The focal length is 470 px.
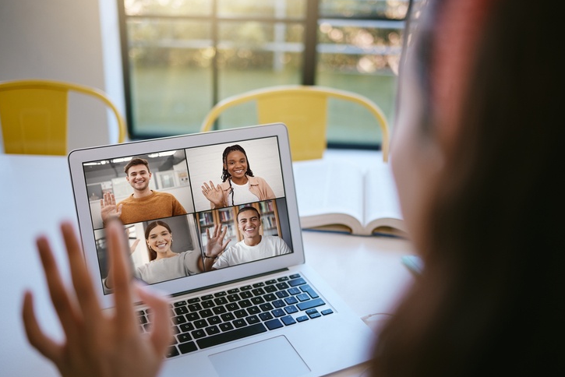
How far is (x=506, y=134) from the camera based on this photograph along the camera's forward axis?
0.88 ft

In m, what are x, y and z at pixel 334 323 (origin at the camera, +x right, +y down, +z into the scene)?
(0.08, 0.20, 0.71)

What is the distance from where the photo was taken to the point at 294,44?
495 centimetres

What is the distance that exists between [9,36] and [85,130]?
1.89 ft

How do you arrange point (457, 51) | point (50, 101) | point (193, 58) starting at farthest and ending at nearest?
point (193, 58) → point (50, 101) → point (457, 51)

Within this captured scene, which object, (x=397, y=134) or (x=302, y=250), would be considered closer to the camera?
(x=397, y=134)

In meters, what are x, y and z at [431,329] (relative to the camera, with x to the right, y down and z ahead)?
(0.10, 0.10, 0.33)

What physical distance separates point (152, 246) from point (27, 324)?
0.99ft

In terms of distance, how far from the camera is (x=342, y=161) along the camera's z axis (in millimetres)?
1364

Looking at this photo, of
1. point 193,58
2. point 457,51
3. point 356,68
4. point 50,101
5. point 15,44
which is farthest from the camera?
point 193,58

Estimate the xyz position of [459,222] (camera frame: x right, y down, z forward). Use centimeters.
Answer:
(11, 2, 30)

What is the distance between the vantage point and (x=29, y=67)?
244cm

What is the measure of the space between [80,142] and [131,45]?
0.68 meters

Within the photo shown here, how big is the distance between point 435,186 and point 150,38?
6.43 metres

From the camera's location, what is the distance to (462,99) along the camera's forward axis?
11.1 inches

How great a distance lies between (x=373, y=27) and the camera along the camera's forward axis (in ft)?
12.2

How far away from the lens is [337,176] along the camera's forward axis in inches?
48.3

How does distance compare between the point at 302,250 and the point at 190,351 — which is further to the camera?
the point at 302,250

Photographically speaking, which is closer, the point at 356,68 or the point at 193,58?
the point at 356,68

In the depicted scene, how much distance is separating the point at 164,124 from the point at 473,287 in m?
3.82

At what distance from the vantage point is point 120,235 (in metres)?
0.38

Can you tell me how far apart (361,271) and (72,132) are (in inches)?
83.9

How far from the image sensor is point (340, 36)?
4158 millimetres
